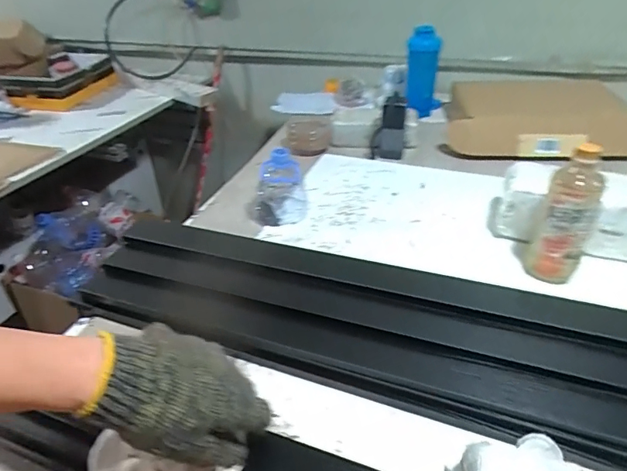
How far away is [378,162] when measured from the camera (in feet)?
3.369

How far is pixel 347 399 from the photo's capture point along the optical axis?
20.47 inches

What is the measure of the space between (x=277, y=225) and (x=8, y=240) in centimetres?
131.9

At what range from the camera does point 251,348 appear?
56.5cm

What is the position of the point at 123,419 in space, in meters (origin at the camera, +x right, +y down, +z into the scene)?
(-0.121, 0.117, 0.290)

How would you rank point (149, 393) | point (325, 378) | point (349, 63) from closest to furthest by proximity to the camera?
1. point (149, 393)
2. point (325, 378)
3. point (349, 63)

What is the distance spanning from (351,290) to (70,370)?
0.378m

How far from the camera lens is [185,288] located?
2.150ft

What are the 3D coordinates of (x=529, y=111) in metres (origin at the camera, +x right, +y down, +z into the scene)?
(0.544, -0.313, 1.147)

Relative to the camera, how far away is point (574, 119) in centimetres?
110.4

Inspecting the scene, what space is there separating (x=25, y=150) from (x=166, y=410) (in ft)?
4.330

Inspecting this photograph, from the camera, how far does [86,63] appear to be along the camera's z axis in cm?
201.3

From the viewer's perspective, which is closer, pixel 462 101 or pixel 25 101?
pixel 462 101

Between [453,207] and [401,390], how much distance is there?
17.55 inches

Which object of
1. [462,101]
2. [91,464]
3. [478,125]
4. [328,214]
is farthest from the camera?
[462,101]

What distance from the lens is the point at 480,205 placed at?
852 millimetres

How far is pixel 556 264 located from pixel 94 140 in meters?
1.225

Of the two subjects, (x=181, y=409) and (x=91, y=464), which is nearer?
(x=181, y=409)

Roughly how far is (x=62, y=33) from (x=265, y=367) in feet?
7.828

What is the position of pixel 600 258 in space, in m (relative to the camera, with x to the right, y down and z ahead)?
(0.446, 0.036, 0.708)

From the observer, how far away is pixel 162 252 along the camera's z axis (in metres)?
0.704

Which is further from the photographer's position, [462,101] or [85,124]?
[85,124]

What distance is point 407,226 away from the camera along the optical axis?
0.805m
